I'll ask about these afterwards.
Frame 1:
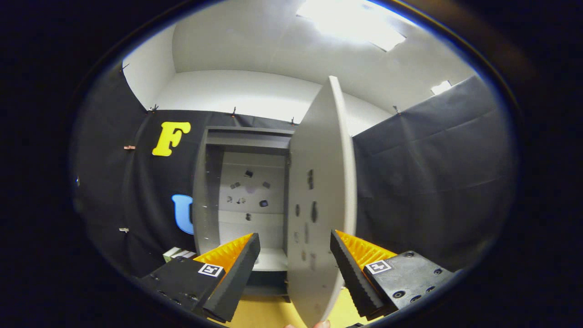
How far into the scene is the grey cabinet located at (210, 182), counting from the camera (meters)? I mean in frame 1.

About 0.570 m from the camera.

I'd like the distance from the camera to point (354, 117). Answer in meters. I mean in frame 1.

About 1.615 m from the camera.

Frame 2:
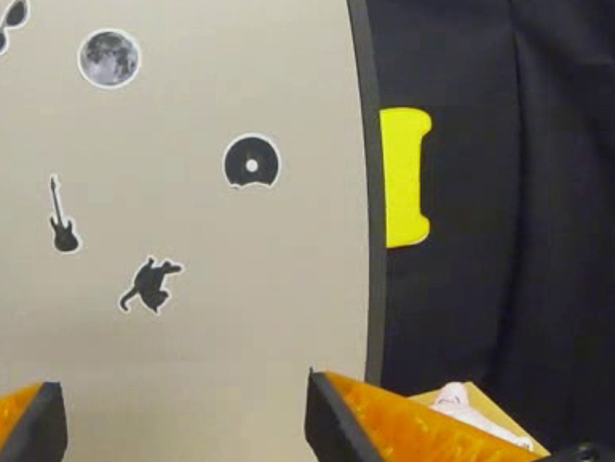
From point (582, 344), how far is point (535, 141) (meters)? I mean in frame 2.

roughly 0.577 m

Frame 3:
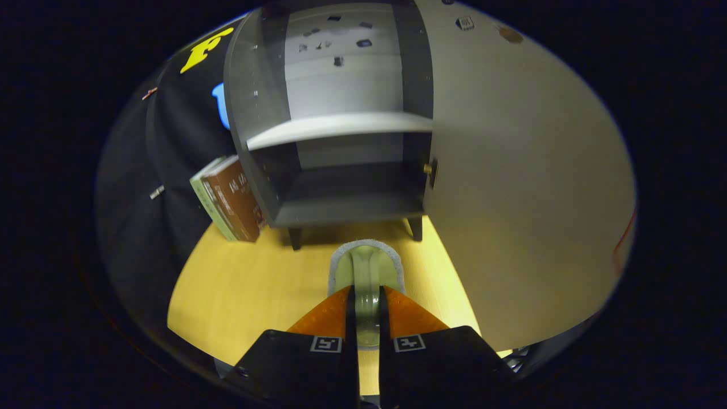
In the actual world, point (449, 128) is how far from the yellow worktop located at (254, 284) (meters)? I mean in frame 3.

Roughly 0.541 m in a straight line.

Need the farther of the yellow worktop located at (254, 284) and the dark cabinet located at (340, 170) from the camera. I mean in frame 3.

The dark cabinet is deeper.

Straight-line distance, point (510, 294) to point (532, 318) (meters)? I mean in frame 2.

Best guess: 0.101 m.

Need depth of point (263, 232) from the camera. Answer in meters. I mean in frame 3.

0.514 m or so.

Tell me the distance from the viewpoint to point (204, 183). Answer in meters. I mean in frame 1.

About 0.493 m.

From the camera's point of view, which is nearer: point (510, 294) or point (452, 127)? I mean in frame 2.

Point (452, 127) is nearer.

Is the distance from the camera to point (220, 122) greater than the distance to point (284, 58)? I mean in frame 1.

No.

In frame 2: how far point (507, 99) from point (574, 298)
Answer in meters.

About 0.571 m, straight-line.

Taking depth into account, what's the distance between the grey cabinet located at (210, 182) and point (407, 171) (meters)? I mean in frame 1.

My estimate is 1.096 m.

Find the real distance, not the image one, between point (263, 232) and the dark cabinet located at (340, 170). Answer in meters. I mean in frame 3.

I'd say 0.324 m.

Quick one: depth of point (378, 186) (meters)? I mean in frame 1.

About 1.025 m.

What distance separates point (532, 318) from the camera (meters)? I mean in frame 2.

1.285 m or so.

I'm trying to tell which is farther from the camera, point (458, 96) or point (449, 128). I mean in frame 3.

Point (449, 128), I'd say.

